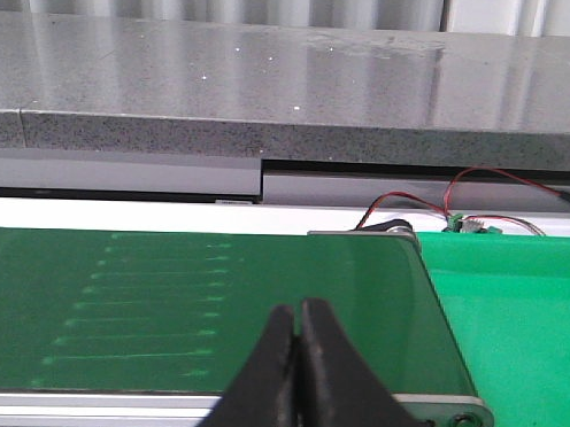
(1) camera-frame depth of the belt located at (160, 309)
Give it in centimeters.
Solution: 32
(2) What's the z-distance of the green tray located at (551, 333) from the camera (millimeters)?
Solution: 398
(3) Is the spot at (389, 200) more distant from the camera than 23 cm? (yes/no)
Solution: Yes
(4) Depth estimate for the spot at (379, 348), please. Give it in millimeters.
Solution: 291
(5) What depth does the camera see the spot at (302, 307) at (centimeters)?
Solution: 11
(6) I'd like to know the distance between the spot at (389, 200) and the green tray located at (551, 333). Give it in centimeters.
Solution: 21
